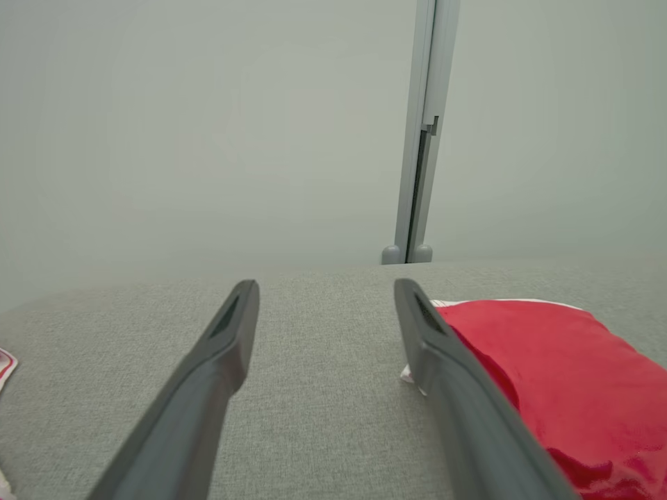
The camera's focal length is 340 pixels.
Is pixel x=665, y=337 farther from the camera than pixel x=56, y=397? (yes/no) Yes
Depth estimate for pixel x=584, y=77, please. 0.627 m or so.
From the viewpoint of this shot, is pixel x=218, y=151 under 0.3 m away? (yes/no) No
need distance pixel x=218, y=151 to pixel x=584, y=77 I get 0.691 m.
